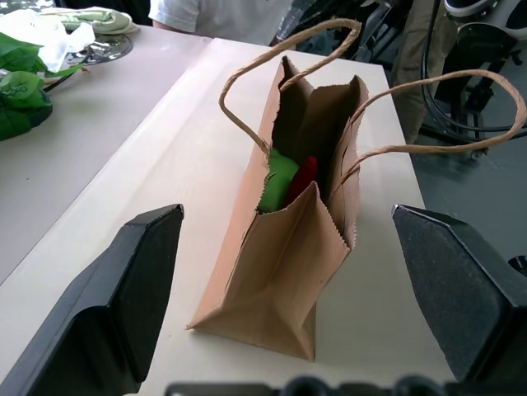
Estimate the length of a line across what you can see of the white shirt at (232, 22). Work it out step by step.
True size ≈ 31.7 cm
Opposite edges: (160, 22), (280, 22)
Size in the image = 280 - 160 = 120 px
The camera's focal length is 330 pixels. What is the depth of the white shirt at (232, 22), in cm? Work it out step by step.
Distance from the camera = focal length * true size / size in the image = 330 * 31.7 / 120 = 87.2 cm
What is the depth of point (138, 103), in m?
0.456
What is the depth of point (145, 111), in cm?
44.3
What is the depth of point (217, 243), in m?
0.292
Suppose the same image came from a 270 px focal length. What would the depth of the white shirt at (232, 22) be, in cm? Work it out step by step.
Distance from the camera = focal length * true size / size in the image = 270 * 31.7 / 120 = 71.3 cm
